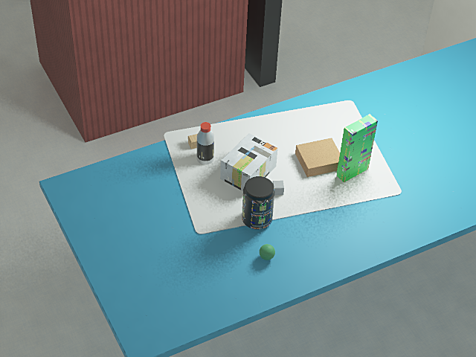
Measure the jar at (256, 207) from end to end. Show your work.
True size ≈ 14.5 cm
Endpoints: (255, 228), (260, 176)
Size in the image = √((260 − 255)² + (228 − 176)²) = 52 px
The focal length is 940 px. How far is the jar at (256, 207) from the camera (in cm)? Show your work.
Depth = focal length × true size / size in the image = 940 × 14.5 / 52 = 262.1 cm
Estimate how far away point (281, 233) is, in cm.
257.5
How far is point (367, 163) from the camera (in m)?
2.721
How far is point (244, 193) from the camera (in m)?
2.514
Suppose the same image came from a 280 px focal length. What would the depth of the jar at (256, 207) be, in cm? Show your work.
Depth = focal length × true size / size in the image = 280 × 14.5 / 52 = 78.1 cm
